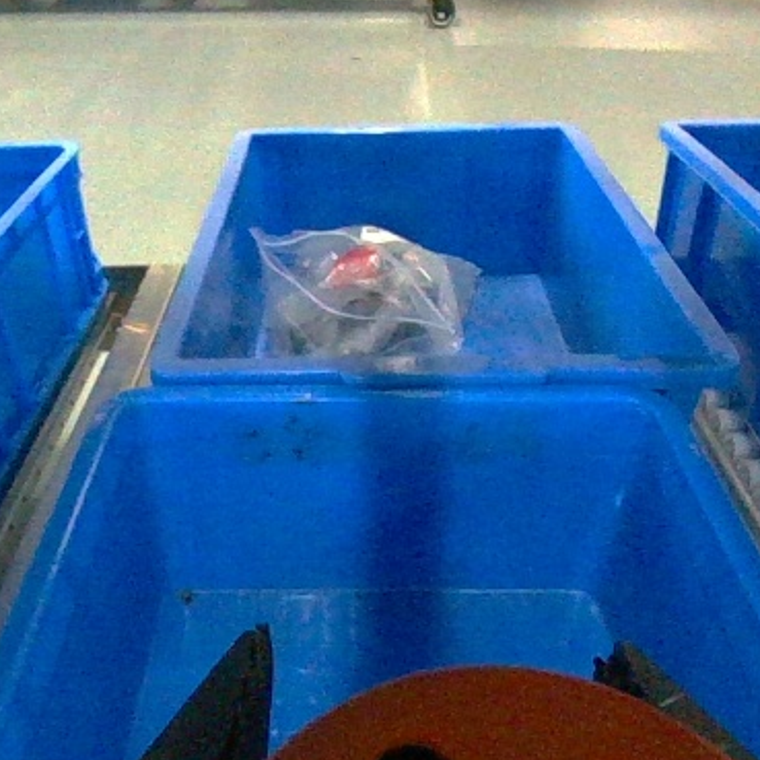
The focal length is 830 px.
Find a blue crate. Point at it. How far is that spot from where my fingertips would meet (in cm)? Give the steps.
Where the fingertips would meet: at (405, 643), depth ≈ 10.1 cm
Blue crate: at (585, 301), depth ≈ 74.4 cm
Forward = object depth - fingertip depth = 74.4 - 10.1 = 64.3 cm
Right of the fingertips ≈ 22.0 cm
Down from the fingertips ≈ -16.4 cm
Distance = √(forward² + right² + down²) = √(64.3² + 22.0² + (-16.4)²) = 69.9 cm
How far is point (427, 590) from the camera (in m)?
0.552
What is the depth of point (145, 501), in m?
0.492
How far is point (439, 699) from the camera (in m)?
0.066
